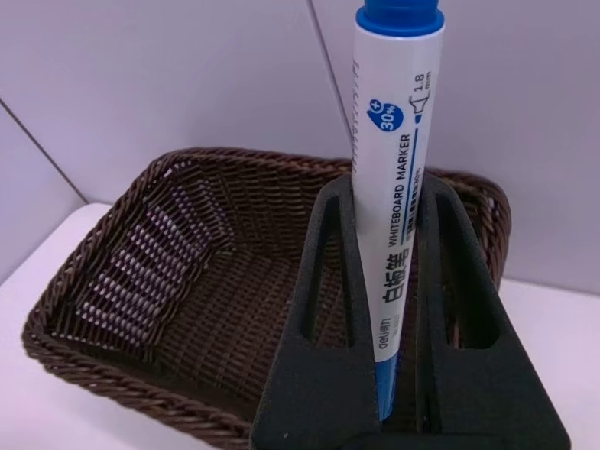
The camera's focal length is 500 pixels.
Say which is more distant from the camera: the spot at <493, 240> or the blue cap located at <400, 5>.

That would be the spot at <493, 240>.

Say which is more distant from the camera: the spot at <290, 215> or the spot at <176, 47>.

That would be the spot at <290, 215>.

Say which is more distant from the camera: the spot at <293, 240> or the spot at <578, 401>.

That would be the spot at <293, 240>.

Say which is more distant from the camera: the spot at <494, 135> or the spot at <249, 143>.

That would be the spot at <249, 143>.

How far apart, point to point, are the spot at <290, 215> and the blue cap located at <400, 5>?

Roughly 32.4 cm in a straight line.

